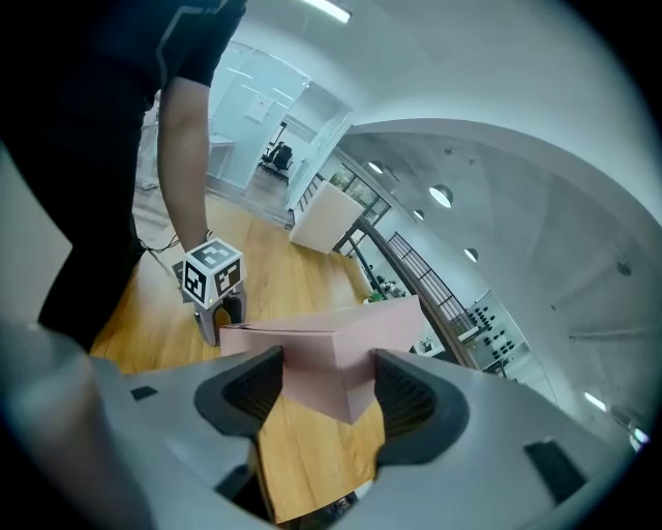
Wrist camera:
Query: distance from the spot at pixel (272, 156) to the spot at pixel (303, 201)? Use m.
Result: 2.84
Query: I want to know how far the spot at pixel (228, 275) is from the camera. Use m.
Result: 0.22
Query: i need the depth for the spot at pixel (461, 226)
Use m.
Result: 4.75
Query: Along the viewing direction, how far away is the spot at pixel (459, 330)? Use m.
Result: 4.85
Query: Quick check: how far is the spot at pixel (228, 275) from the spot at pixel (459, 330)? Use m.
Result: 7.35
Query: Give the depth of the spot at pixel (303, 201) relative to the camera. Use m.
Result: 3.42
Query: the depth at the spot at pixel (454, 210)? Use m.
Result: 4.94
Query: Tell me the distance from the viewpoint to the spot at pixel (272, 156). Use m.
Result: 4.44
